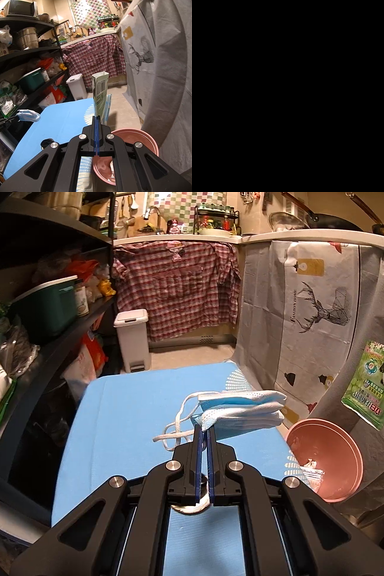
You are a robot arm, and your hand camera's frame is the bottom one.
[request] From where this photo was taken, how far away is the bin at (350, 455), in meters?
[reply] ~0.328 meters
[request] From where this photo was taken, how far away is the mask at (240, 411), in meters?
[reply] ~0.128 meters
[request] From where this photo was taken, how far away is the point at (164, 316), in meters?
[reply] ~1.132 meters
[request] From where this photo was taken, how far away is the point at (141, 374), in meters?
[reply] ~0.528 meters
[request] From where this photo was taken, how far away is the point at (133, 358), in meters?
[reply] ~1.060 meters
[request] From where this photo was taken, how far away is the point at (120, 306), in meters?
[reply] ~1.036 meters
